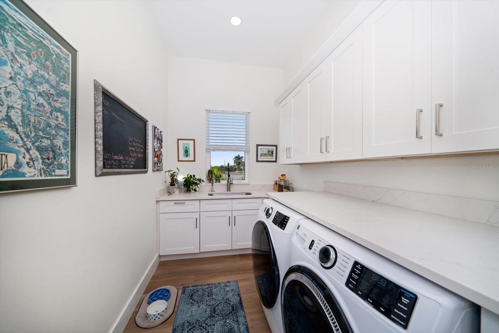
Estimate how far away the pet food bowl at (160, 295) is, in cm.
170.5
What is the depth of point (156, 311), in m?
1.511
